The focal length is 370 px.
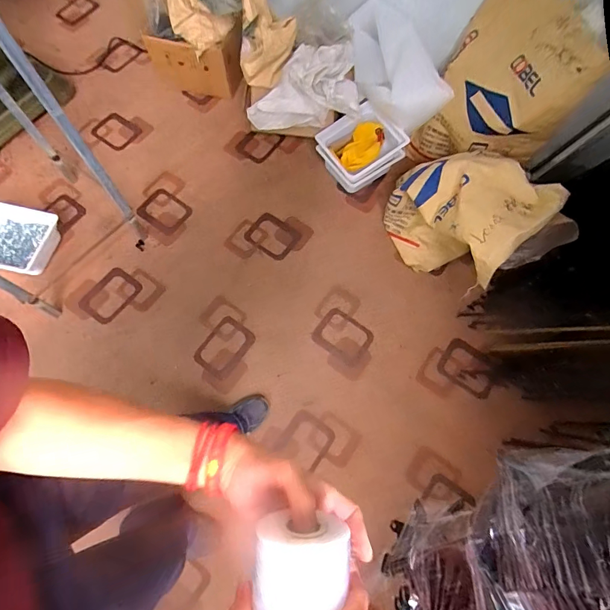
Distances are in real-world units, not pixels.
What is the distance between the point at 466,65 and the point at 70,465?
4.835 feet

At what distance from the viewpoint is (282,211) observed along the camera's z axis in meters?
1.413

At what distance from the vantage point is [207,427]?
338 mm

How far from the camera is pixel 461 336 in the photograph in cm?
125.6

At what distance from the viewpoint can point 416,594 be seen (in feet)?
0.888

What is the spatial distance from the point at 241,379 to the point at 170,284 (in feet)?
1.397

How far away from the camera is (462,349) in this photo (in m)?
1.237

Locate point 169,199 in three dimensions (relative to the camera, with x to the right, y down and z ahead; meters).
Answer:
(-0.524, -0.409, 1.448)

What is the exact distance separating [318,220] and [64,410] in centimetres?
120.1

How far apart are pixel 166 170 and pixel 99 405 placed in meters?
1.362

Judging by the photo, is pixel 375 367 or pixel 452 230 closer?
pixel 452 230

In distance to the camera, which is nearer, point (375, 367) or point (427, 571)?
point (427, 571)

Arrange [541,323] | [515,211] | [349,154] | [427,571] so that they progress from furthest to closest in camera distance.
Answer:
[349,154] > [541,323] > [515,211] > [427,571]

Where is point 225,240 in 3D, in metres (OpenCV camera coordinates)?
(-0.292, -0.237, 1.378)

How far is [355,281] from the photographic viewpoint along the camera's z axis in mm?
1313

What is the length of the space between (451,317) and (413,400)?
1.056 feet

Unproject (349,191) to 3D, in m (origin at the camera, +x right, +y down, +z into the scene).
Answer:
(0.167, -0.423, 1.392)

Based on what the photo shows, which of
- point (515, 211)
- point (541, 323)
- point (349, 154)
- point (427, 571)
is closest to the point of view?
point (427, 571)

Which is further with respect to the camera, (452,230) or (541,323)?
(541,323)

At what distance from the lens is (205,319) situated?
1272mm

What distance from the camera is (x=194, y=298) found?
1295 millimetres

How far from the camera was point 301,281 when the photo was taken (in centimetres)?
132.4

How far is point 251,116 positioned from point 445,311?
3.074 ft
